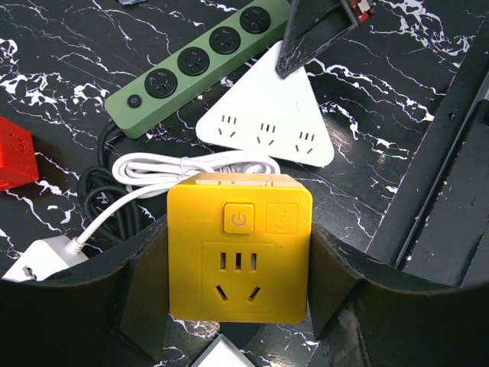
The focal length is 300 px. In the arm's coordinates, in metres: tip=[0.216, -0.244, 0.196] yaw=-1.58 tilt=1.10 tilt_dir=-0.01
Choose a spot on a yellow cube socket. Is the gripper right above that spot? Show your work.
Yellow cube socket: pixel (240, 225)
Going straight down, the gripper lands at: (241, 225)
Gap right in the picture ≈ -0.001 m
Gap up in the picture ≈ -0.004 m
Picture right, in the arm's axes = (cos(yaw), sin(yaw)) = (cos(-1.58), sin(-1.58)) = (-0.009, -1.000)
Picture up, in the arm's axes = (-sin(yaw), cos(yaw)) = (1.000, -0.009)
Move = gap right * picture right + gap up * picture up = -0.001 * (-0.009, -1.000) + (-0.004) * (1.000, -0.009) = (-0.004, 0.001) m
Goal = tip + move = (0.216, -0.244) + (-0.004, 0.001) = (0.212, -0.243) m
Distance to move = sqrt((-0.004)^2 + 0.001^2) = 0.004 m
Lined up (within 0.02 m)? 0.004 < 0.02, so yes
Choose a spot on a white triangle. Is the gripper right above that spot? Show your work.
White triangle: pixel (269, 115)
Going straight down, the gripper lands at: (241, 225)
Gap right in the picture ≈ 0.028 m
Gap up in the picture ≈ 0.127 m
Picture right, in the arm's axes = (cos(yaw), sin(yaw)) = (cos(-1.58), sin(-1.58)) = (-0.009, -1.000)
Picture up, in the arm's axes = (-sin(yaw), cos(yaw)) = (1.000, -0.009)
Move = gap right * picture right + gap up * picture up = 0.028 * (-0.009, -1.000) + 0.127 * (1.000, -0.009) = (0.127, -0.029) m
Goal = tip + move = (0.216, -0.244) + (0.127, -0.029) = (0.343, -0.273) m
Distance to move = sqrt(0.127^2 + (-0.029)^2) = 0.130 m
Lined up (within 0.02 m)? 0.130 >= 0.02, so no
